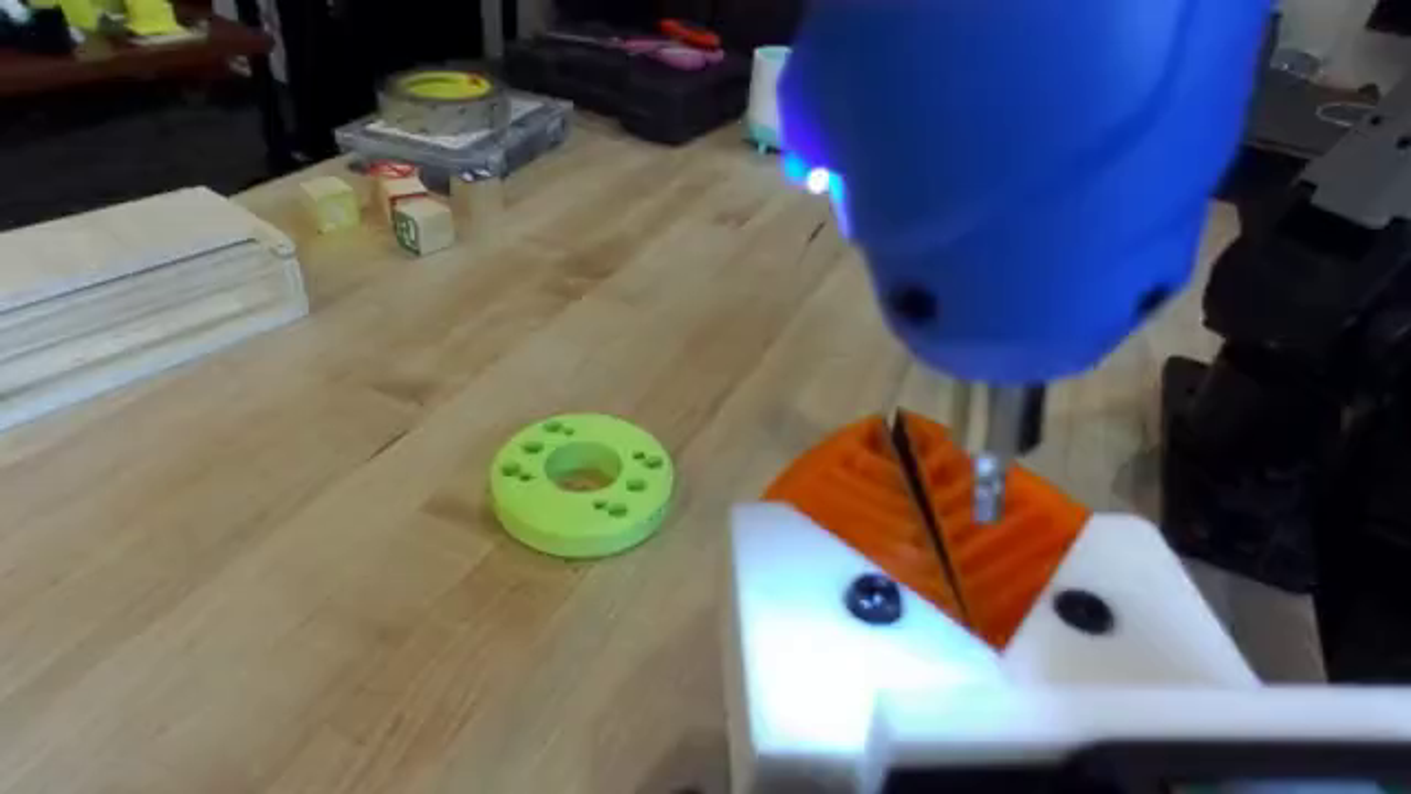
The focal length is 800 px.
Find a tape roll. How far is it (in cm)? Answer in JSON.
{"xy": [433, 100], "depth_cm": 68.2}
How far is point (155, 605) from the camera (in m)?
0.331
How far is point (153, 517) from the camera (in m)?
0.368
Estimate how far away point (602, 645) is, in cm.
33.5
